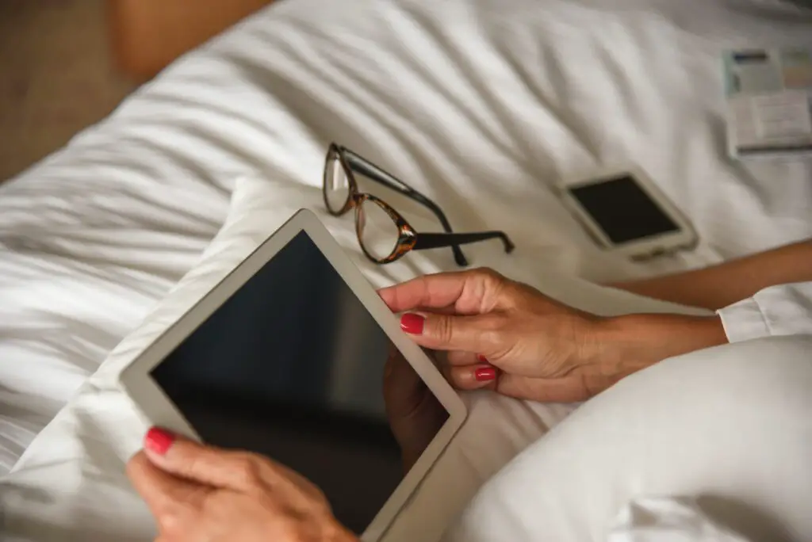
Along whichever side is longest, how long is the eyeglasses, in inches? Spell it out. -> Six inches
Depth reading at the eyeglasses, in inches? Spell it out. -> Thirty-one inches
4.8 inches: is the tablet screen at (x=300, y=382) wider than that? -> Yes
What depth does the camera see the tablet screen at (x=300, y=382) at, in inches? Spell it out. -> Twenty-four inches
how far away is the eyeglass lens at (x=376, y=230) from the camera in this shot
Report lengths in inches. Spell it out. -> Thirty-one inches
